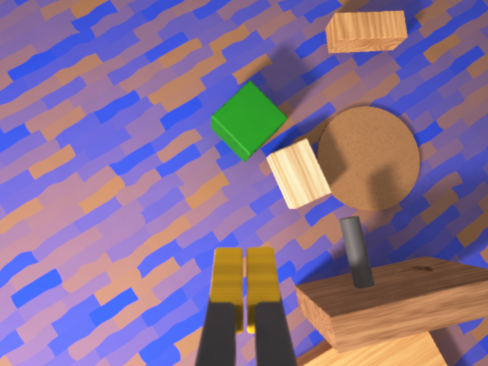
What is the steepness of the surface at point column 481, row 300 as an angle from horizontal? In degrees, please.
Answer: 0
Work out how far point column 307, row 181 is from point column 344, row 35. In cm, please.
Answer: 12.6
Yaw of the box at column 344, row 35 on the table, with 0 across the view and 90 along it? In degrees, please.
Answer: 5
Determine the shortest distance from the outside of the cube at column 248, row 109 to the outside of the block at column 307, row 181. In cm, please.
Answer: 1.0
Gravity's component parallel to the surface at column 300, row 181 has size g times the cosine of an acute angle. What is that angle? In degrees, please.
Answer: 90
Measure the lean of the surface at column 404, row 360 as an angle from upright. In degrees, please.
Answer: 90
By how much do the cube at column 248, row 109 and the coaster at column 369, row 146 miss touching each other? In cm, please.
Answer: 3.6
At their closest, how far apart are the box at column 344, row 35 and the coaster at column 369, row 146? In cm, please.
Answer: 5.2
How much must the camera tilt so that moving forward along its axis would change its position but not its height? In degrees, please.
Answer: 83
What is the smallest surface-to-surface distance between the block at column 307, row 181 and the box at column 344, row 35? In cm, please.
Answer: 8.8
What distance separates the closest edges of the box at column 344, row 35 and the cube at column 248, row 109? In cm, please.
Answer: 8.3
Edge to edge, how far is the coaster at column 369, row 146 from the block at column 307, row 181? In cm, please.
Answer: 0.5
